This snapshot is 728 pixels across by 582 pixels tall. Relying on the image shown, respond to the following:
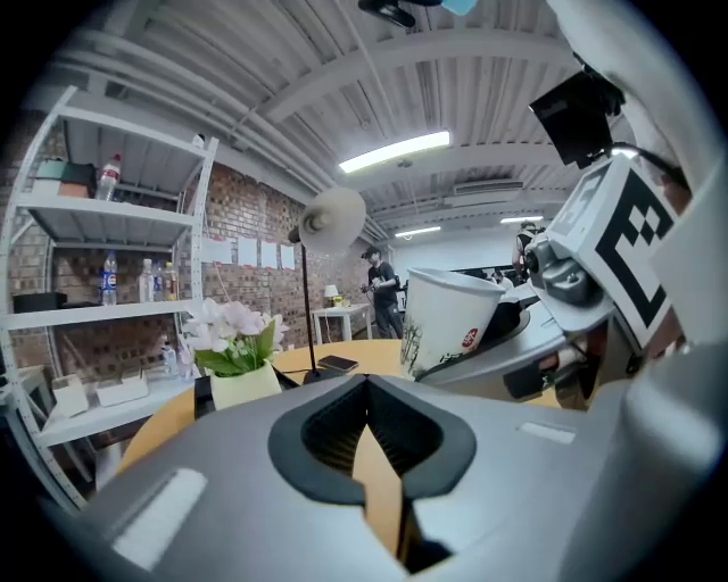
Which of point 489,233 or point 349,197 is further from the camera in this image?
point 489,233

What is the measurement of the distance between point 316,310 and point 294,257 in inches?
32.65

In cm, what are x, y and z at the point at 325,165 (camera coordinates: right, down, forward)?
(-56.1, -191.9, 224.1)

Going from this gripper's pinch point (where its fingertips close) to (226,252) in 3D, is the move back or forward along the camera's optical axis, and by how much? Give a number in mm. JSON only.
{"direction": "forward", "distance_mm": 1177}

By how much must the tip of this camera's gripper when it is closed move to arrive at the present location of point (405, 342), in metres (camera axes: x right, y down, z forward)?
(0.023, -0.016, 0.010)

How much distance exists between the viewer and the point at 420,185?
297.5cm

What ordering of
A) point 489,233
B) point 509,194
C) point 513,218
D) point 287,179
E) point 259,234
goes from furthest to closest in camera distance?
point 489,233, point 513,218, point 509,194, point 287,179, point 259,234

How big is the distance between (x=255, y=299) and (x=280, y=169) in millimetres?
1725

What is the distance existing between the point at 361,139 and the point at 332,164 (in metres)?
0.622

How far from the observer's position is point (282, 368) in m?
0.552

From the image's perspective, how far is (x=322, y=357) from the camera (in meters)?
0.656

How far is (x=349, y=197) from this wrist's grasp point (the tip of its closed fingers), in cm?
29.2

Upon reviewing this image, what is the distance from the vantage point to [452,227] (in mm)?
4357

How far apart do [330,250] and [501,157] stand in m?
3.123

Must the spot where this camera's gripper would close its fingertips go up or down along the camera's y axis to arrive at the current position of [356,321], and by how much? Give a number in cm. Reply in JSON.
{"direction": "down", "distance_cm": 58.5}

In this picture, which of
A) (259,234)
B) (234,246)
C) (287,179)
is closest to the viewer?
(234,246)

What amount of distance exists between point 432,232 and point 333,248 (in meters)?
4.985

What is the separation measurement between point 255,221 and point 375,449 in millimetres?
2048

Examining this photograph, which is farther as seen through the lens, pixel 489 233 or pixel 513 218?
pixel 489 233

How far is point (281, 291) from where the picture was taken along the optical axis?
187.5 centimetres

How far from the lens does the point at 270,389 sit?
9.87 inches

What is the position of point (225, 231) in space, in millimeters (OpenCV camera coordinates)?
(-1243, -544, 1269)

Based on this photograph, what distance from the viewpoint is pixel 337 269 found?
310.6cm

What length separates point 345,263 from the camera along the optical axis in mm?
3420

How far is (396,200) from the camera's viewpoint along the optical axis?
3518 mm

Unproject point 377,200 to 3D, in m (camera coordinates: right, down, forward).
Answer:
(0.310, -1.969, 3.465)

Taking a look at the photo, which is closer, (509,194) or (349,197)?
(349,197)
